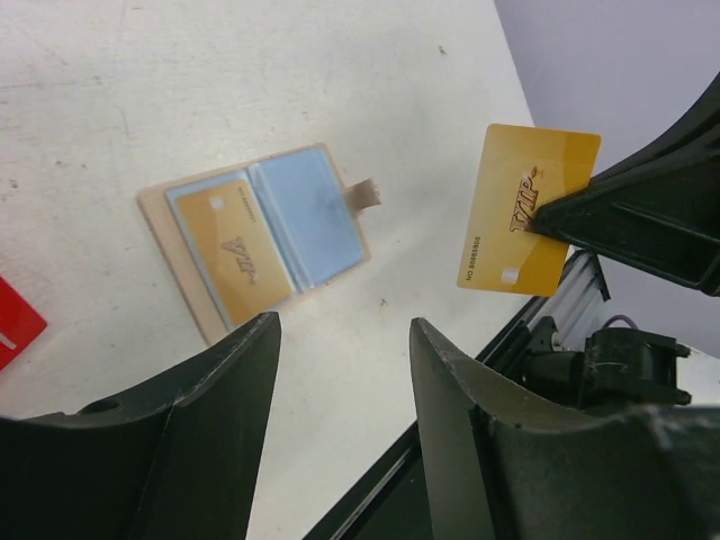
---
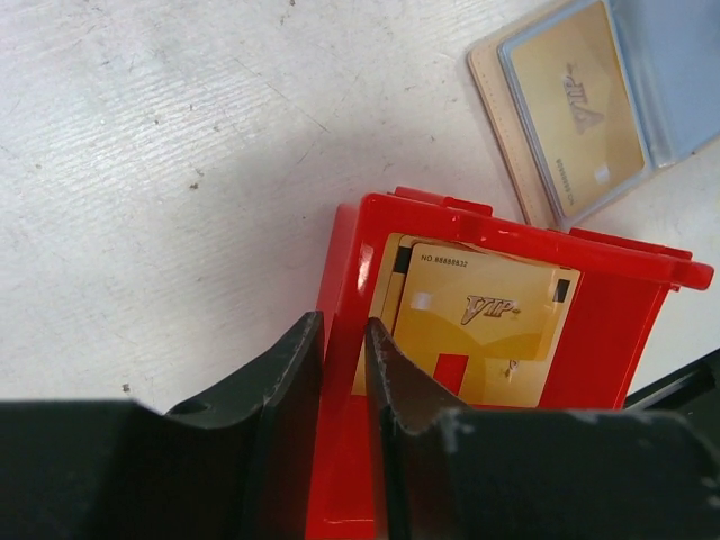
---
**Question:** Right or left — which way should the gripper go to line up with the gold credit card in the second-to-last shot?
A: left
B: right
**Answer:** A

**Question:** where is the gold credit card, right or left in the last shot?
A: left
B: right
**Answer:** B

